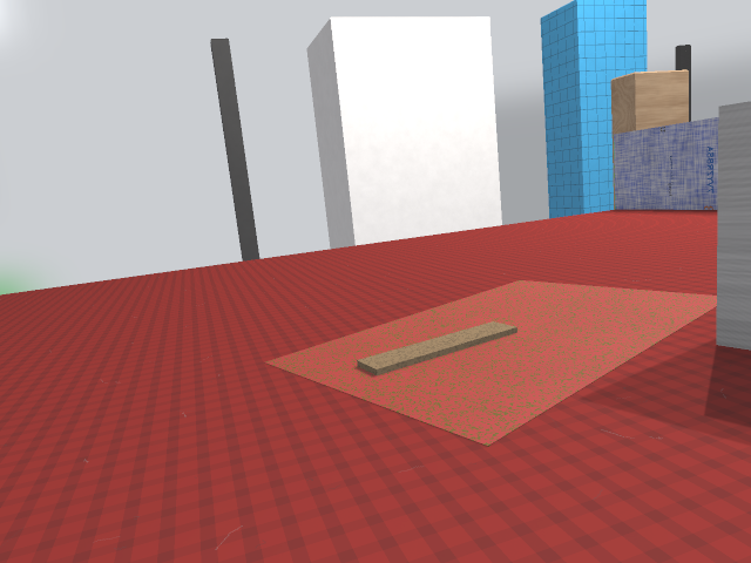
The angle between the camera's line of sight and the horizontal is 10°.
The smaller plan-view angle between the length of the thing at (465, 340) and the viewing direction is 60°.
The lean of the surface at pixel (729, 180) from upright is 0°.
